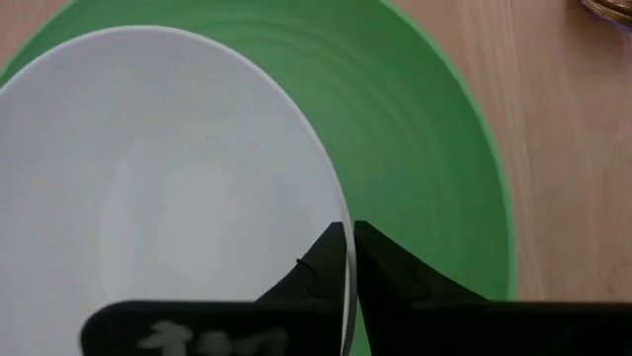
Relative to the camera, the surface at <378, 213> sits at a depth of 144 mm.
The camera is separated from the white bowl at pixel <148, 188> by 144 mm.
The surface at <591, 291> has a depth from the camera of 139 mm.
